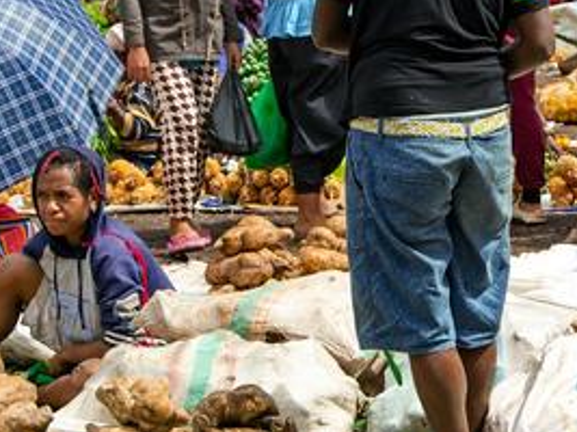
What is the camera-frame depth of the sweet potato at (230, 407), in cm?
426.2
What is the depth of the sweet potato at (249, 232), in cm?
603.5
